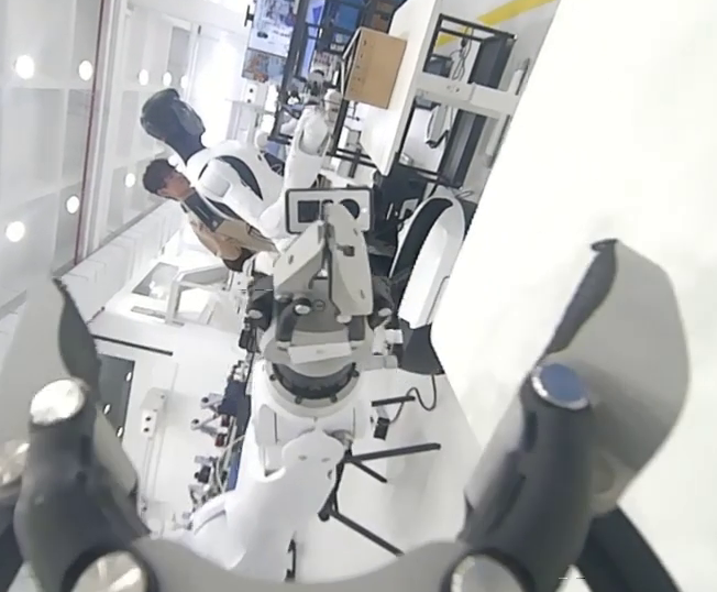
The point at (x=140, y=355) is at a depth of 208.2 in.
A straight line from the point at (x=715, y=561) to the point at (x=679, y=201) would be 7.5 in long.
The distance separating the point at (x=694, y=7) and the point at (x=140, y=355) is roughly 222.5 in.
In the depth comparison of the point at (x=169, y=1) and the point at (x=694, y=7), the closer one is the point at (x=694, y=7).
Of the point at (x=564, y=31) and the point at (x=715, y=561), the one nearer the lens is the point at (x=715, y=561).
